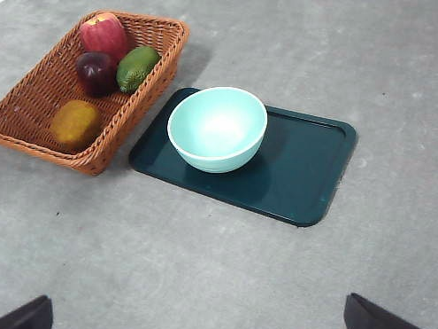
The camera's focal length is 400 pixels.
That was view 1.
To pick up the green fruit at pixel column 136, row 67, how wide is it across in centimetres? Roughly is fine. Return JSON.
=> {"value_cm": 4}
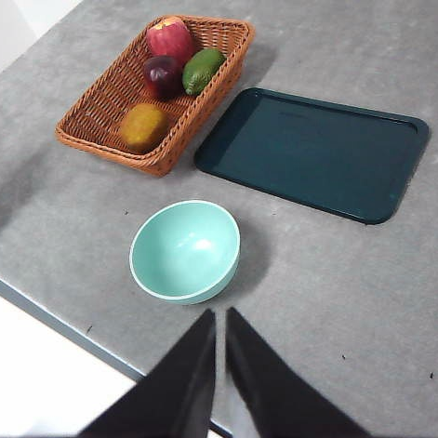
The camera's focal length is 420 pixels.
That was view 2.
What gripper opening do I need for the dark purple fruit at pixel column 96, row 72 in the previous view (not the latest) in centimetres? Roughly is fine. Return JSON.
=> {"value_cm": 5}
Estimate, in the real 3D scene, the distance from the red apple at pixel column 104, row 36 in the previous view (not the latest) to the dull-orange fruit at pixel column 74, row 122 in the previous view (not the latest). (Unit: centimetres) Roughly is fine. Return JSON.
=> {"value_cm": 16}
